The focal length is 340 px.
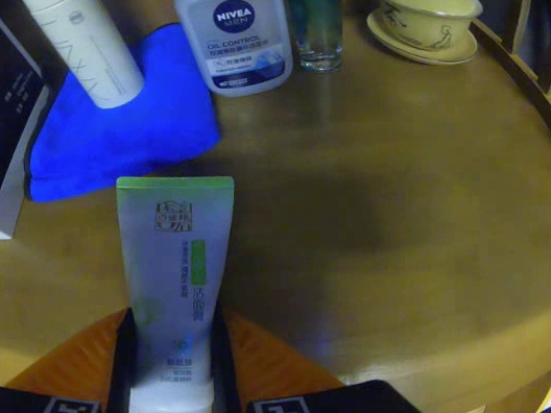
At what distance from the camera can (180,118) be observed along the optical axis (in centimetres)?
19.2

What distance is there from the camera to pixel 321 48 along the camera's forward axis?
0.690ft

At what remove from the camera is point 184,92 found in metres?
0.205

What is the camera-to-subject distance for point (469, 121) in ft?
0.668

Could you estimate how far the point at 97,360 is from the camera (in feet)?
0.296

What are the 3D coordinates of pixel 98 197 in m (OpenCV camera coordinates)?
(-0.112, -0.005, 0.198)

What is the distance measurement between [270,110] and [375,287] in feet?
0.467

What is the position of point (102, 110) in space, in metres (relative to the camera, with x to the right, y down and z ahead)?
(-0.120, -0.079, 0.211)

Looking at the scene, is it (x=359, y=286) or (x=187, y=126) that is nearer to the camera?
(x=359, y=286)

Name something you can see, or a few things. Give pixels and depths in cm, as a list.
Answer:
- wooden tabletop (402, 224): 17.6 cm
- white pump bottle (73, 22): 14.6 cm
- white-and-navy pump bottle (232, 22): 16.4 cm

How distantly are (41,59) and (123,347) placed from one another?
11.33 inches

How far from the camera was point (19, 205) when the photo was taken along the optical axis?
192 mm

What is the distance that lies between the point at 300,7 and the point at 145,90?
0.410 ft

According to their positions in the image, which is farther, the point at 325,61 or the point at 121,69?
the point at 325,61

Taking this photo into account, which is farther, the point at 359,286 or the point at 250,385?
the point at 359,286

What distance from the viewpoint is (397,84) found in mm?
224

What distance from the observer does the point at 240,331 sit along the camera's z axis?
121mm

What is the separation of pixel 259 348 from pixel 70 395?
64 mm
